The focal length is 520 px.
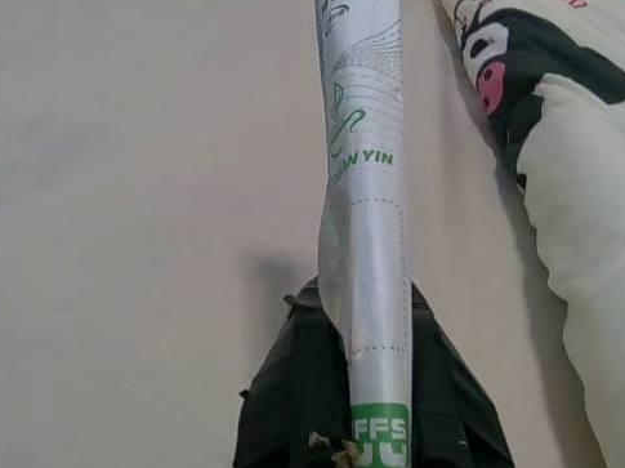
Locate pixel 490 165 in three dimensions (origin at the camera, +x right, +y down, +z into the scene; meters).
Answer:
(0.111, -0.043, 0.327)

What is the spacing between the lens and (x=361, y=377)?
0.217ft

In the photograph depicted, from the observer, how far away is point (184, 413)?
7.10 inches

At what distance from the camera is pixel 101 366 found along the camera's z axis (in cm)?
18.8

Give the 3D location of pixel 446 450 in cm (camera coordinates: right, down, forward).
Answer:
(1.6, 2.5, 6.1)

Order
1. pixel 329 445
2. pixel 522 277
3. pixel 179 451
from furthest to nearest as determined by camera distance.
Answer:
pixel 522 277 → pixel 179 451 → pixel 329 445

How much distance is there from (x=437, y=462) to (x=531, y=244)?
23.6 cm

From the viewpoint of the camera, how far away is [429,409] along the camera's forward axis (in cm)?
6.5

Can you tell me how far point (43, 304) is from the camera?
0.669ft

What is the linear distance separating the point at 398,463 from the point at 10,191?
0.25 m

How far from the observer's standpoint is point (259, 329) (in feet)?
0.69

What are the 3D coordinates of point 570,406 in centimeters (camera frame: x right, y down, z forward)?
(9.8, 6.6, 20.1)

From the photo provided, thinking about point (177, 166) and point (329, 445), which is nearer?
point (329, 445)

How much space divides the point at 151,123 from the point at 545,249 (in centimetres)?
22.9

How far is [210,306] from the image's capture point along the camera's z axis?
216mm

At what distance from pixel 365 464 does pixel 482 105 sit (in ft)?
1.22

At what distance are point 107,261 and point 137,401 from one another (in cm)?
7.1

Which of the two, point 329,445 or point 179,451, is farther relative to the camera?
point 179,451

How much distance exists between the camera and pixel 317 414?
0.209 feet

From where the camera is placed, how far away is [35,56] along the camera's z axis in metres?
0.36

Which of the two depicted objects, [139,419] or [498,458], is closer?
[498,458]

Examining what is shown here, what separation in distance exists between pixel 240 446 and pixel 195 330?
14.6cm

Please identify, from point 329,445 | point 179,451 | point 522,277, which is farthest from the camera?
point 522,277
